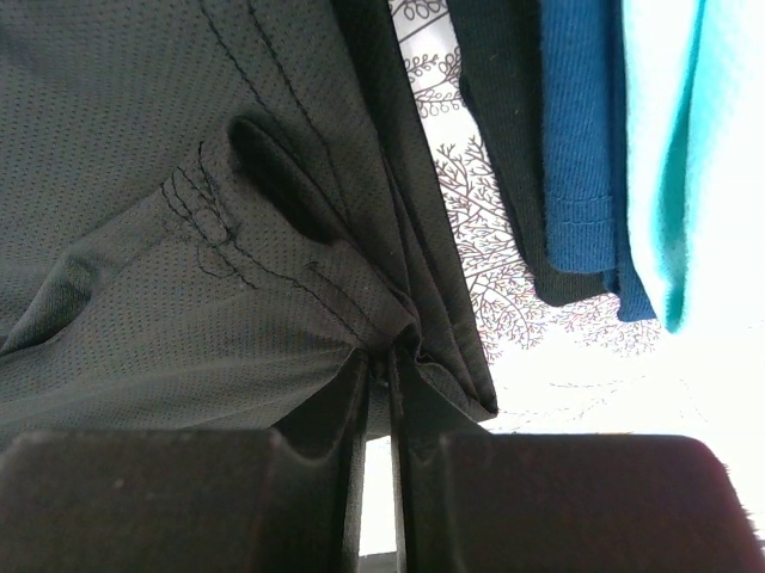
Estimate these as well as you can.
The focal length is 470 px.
In 3D, how far are the fingertips from the black cloth located at x=497, y=30? Reply in plain English.
Distance is 0.099 m.
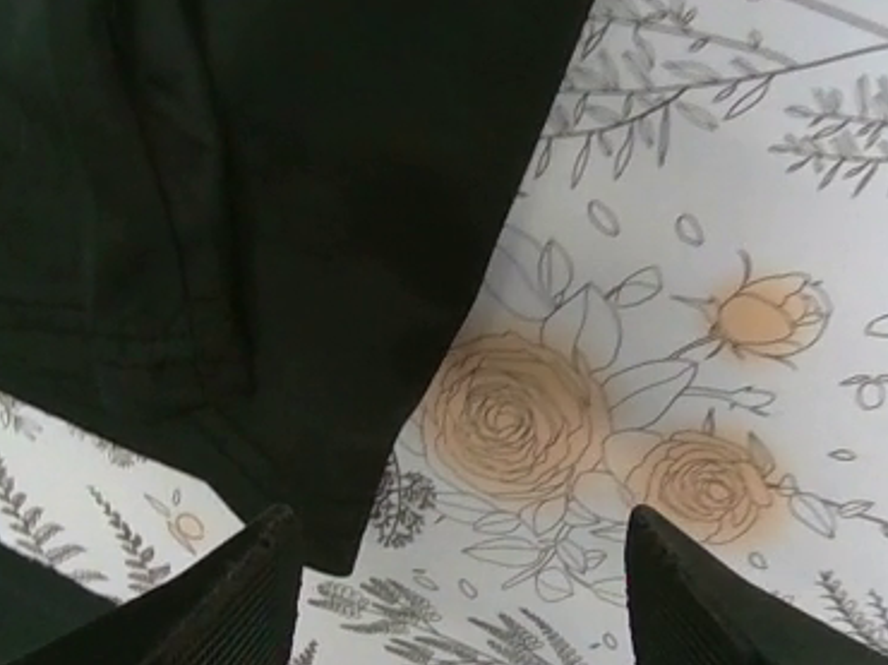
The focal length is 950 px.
In 3D, how far are the fingertips from the black cloth located at x=140, y=121? Reply in plain English.
Distance is 0.094 m.
